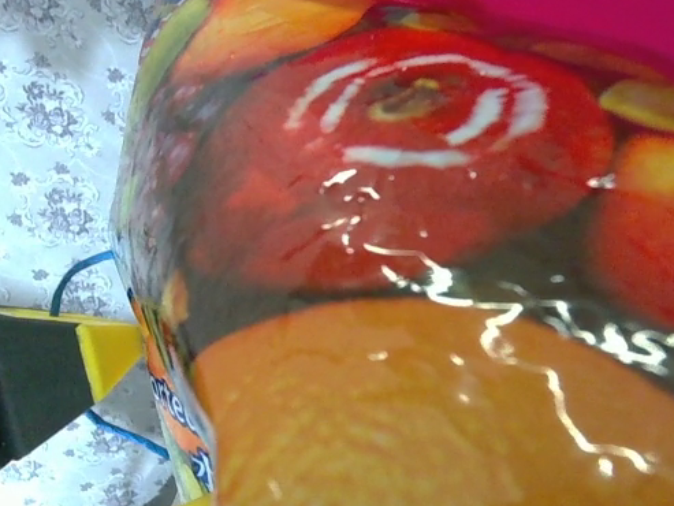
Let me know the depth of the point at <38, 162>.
Looks like 43.6 cm.
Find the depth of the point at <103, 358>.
23.1 cm.
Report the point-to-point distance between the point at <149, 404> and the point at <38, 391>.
About 39.4 cm, straight-line.
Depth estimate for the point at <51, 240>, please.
About 46.3 cm.
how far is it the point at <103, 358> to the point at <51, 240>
Close to 28.0 cm.
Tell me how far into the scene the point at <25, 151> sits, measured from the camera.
Somewhere near 42.8 cm.
